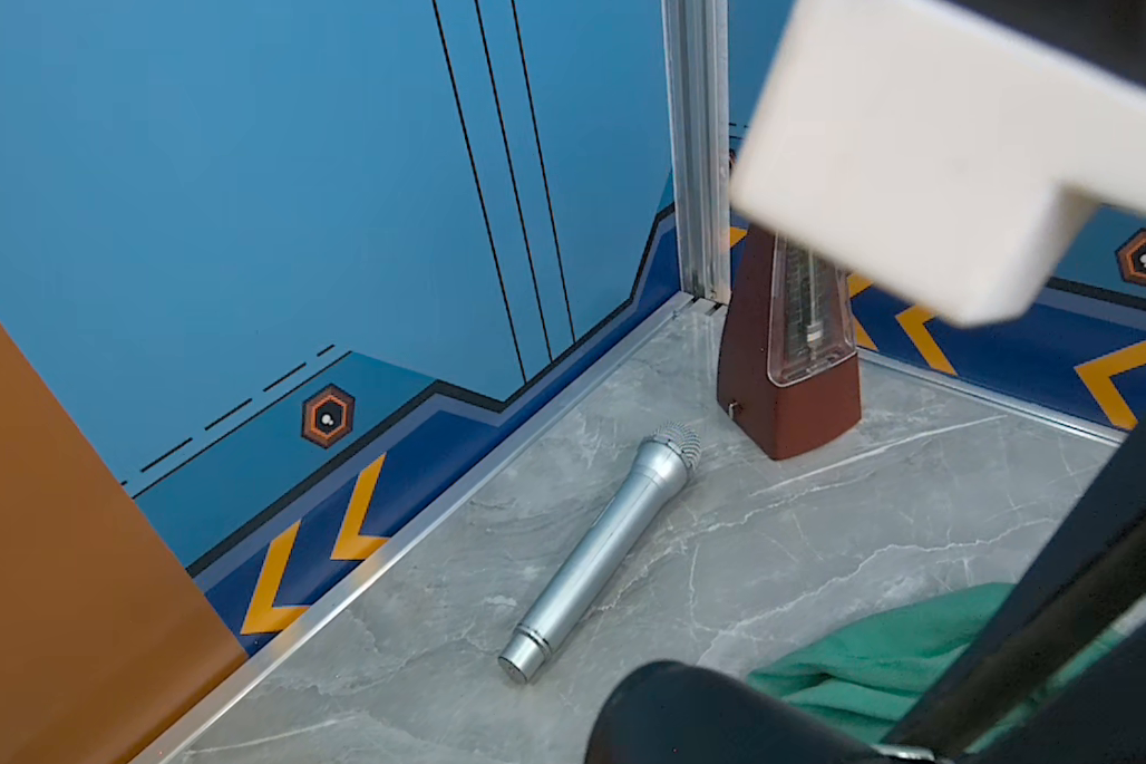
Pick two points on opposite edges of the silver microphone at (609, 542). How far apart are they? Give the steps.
Physical size ≈ 22.9 cm
Edge pixels: (516, 679), (688, 428)
Size in the image = √((688 - 516)² + (679 - 428)²) = 304 px
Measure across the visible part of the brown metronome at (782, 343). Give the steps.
Physical size ≈ 10.8 cm
Edge pixels: (721, 343), (854, 343)
Size in the image = 854 - 721 = 133 px
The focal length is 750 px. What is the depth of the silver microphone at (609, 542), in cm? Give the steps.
Distance from the camera = focal length · physical size / size in the image = 750 · 22.9 / 304 = 56.5 cm
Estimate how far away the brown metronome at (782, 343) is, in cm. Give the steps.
Distance from the camera = focal length · physical size / size in the image = 750 · 10.8 / 133 = 60.9 cm
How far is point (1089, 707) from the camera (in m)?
0.097
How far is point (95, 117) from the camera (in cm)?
39.0
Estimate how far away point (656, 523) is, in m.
0.601
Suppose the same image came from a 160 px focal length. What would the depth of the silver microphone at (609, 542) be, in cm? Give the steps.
Distance from the camera = focal length · physical size / size in the image = 160 · 22.9 / 304 = 12.1 cm
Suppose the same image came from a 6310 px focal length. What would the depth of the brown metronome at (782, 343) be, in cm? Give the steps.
Distance from the camera = focal length · physical size / size in the image = 6310 · 10.8 / 133 = 512.4 cm
